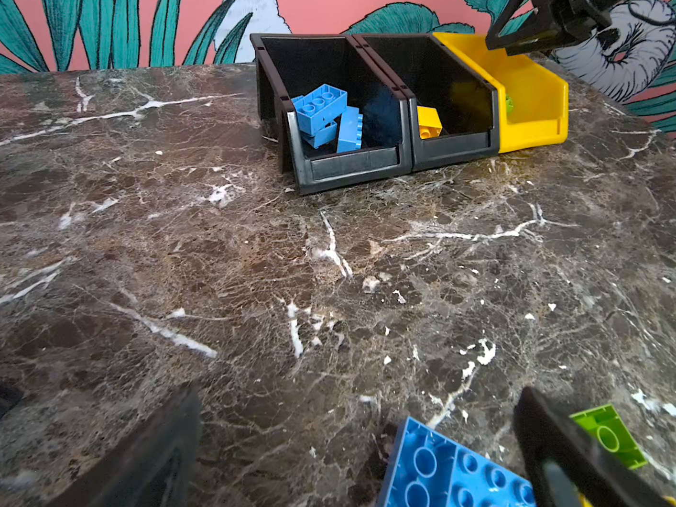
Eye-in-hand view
Prompt: To find the blue lego seen at <441, 480> in the image after spotting the blue brick seen at <321, 106>, should I look right or left?
Response: right

Prompt: Pulling the yellow bin seen at <534, 124> toward the side edge of the photo it's farthest from: left or right?
Response: left

Prompt: If the blue brick seen at <321, 106> got shoved toward the blue lego seen at <441, 480>, would it move to the right from the camera's view?
Response: yes

Prompt: If the blue brick seen at <321, 106> were picked up and set down right beside the blue lego seen at <441, 480>, would it have moved mostly away from the camera or toward the camera?
Response: toward the camera

